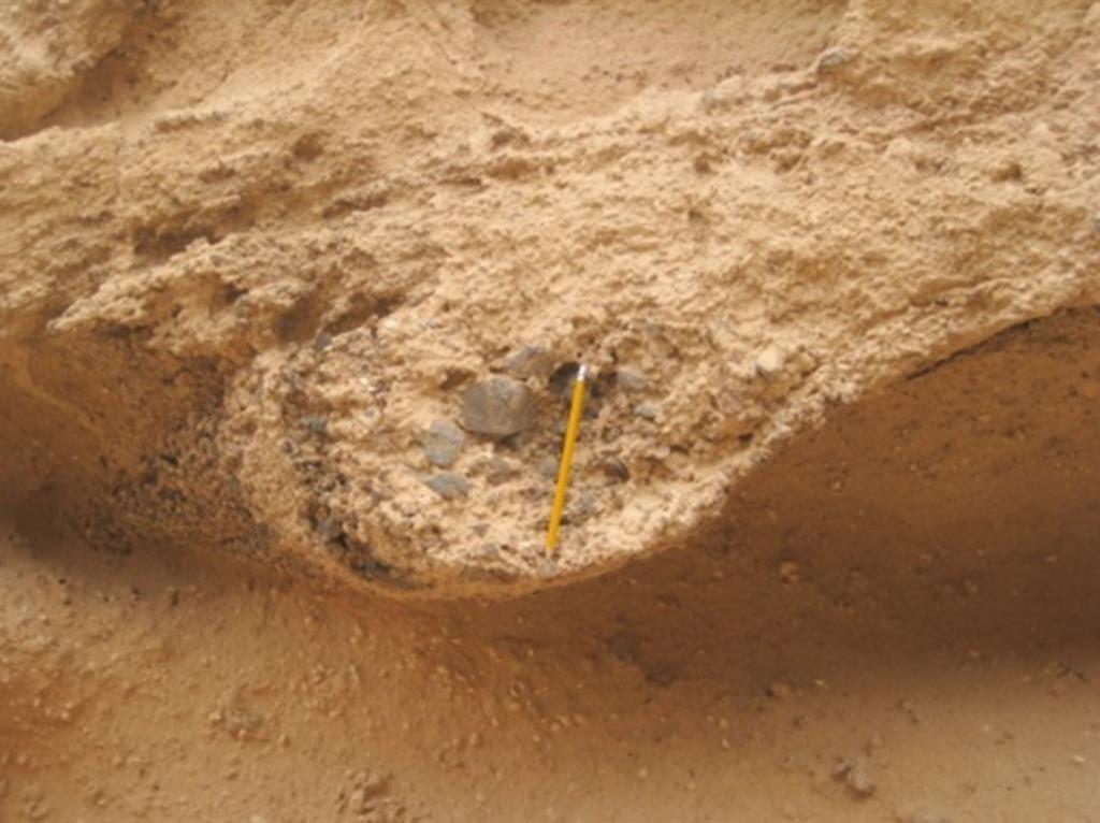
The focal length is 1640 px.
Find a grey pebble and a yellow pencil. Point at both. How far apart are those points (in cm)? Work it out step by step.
Grey pebble: pixel (497, 407), depth ≈ 161.8 cm
Yellow pencil: pixel (566, 460), depth ≈ 159.2 cm
Offset across the image ≈ 8.5 cm
Depth offset = 161.8 - 159.2 = 2.6 cm
Distance = √(offset across the image² + depth offset²) = √(8.5² + 2.6²) = 8.9 cm
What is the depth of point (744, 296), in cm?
160.7
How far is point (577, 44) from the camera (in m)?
1.83
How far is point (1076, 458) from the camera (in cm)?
179.4
